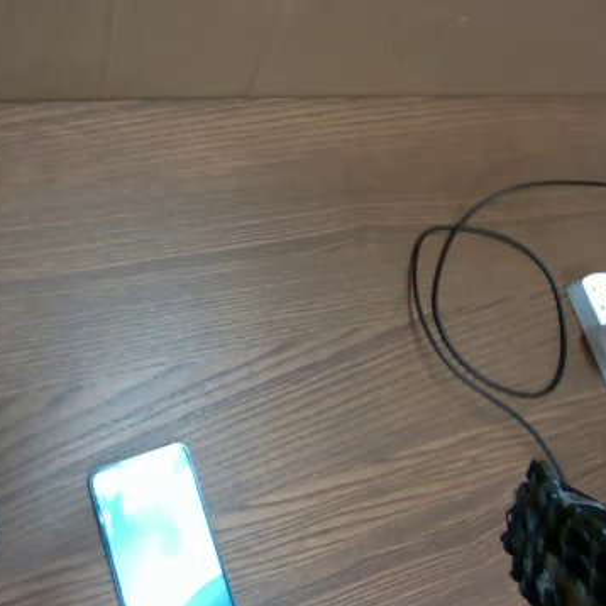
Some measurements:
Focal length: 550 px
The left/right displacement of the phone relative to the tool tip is 3.4 inches to the left.
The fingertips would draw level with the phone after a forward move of 9.3 inches.
